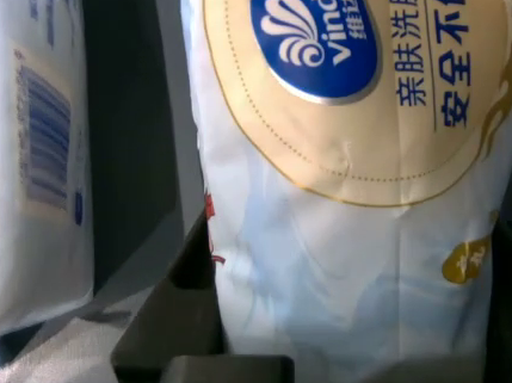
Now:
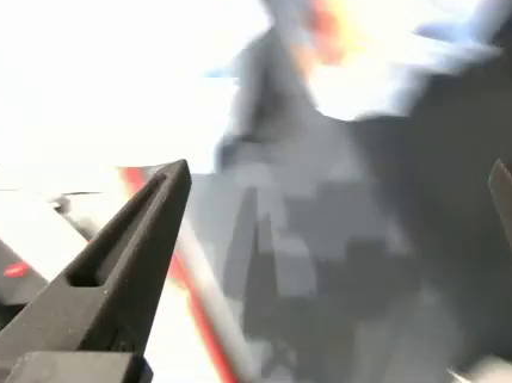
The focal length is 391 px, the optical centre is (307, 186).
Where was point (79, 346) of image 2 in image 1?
on the gripper
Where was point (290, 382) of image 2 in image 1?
out of view
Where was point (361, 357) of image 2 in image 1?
out of view
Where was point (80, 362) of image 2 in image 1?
on the gripper
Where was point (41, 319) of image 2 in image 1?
on the gripper
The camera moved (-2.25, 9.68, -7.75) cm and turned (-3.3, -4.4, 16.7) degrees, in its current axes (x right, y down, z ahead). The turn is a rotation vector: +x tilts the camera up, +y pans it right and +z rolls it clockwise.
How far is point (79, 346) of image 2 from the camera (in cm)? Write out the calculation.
Match in image 1: it moves with the camera, so can't triangulate
Estimated depth: about 6.6 cm
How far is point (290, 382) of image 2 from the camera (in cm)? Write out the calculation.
Match in image 1: out of view, so can't triangulate
Estimated depth: about 22.8 cm
